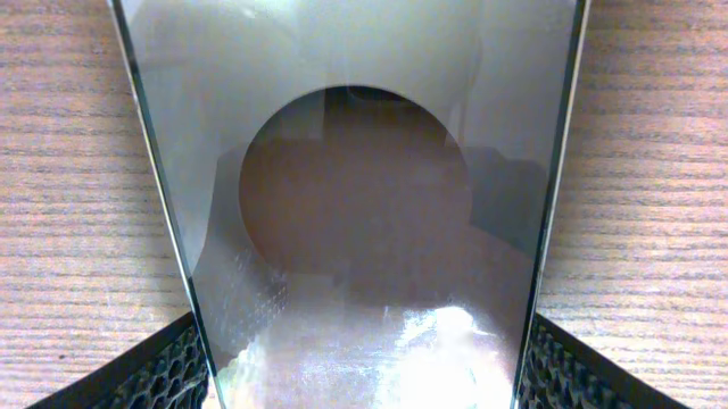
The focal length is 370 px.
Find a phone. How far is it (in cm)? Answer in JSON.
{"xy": [355, 120], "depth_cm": 7.5}
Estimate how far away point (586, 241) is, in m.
0.087
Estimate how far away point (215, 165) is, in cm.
7.9
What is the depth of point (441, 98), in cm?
7.4
